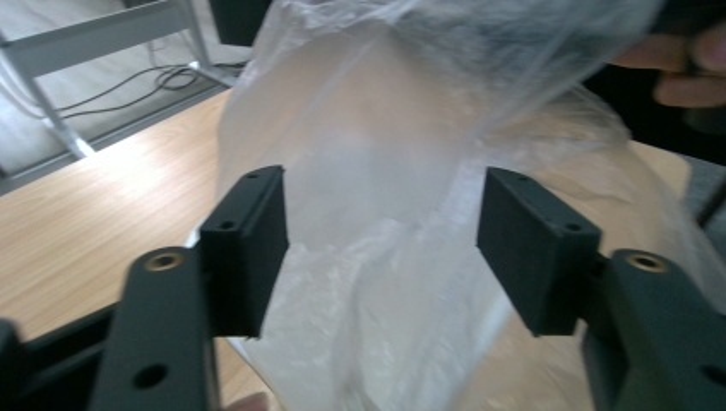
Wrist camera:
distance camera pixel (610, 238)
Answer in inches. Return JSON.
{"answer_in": 13.8}

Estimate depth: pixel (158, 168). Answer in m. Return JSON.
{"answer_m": 0.447}

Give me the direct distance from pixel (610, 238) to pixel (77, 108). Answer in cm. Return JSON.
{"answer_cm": 222.7}

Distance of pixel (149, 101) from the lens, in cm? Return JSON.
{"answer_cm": 183.1}

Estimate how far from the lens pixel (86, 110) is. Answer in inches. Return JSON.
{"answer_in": 70.0}

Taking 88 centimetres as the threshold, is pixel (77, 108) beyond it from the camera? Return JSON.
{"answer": true}

